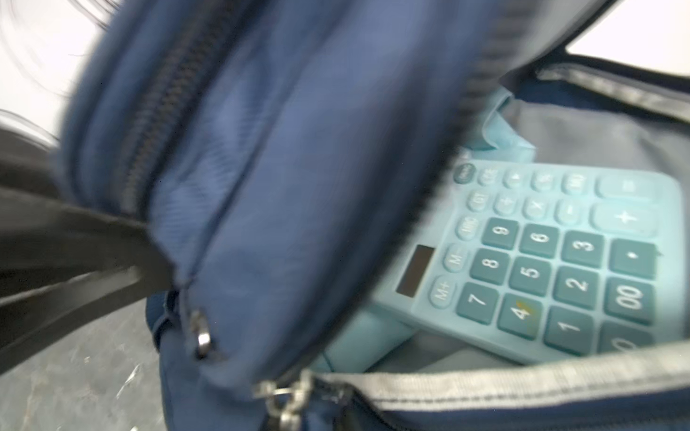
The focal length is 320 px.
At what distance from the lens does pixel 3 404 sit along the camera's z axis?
23.9cm

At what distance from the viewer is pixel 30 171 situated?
0.218ft

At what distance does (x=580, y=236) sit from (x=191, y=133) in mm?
182

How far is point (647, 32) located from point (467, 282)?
0.470 m

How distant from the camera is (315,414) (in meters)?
0.076

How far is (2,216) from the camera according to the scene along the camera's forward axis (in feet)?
0.182

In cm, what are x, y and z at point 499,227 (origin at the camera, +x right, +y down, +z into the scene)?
(8.4, 0.7, 18.6)

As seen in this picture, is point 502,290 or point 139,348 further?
point 139,348

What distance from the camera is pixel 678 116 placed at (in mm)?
225

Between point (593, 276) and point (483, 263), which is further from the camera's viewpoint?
point (483, 263)

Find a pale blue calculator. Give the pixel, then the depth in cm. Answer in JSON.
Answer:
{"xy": [549, 260], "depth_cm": 16.6}

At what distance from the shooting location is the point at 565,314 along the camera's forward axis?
0.149 meters

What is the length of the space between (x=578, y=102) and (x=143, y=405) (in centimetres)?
39.5

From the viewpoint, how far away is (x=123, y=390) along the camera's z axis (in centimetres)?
23.5

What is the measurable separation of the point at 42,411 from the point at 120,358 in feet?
0.236

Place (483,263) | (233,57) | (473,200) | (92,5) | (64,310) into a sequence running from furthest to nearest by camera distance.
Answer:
(92,5)
(473,200)
(483,263)
(64,310)
(233,57)

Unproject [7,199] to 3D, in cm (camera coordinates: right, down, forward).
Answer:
(-7.0, -0.3, 5.7)

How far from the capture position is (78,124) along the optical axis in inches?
2.18
